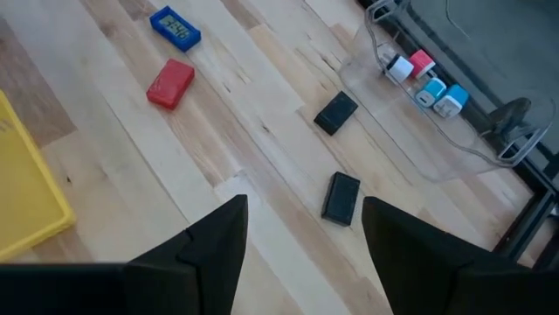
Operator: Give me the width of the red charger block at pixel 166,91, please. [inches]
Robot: Probably around 1.4 inches.
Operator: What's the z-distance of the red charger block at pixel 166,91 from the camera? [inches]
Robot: Around 13.9 inches.
